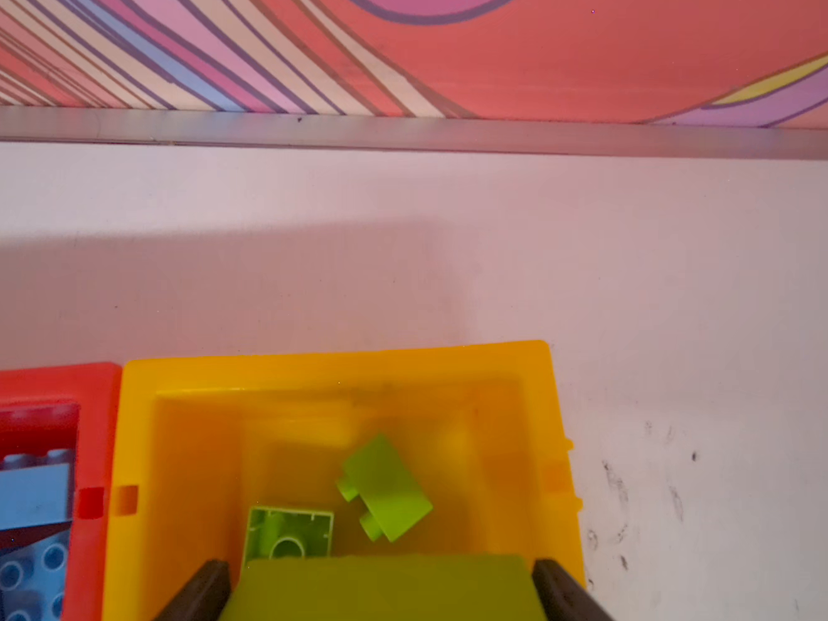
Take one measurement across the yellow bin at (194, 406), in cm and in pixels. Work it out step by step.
Physical size ≈ 12.4 cm
Opposite edges: (111, 517), (563, 432)
Size in the image = √((563 - 111)² + (517 - 432)²) = 460 px
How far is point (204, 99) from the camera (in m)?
0.25
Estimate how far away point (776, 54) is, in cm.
22.5
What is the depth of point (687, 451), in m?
0.19
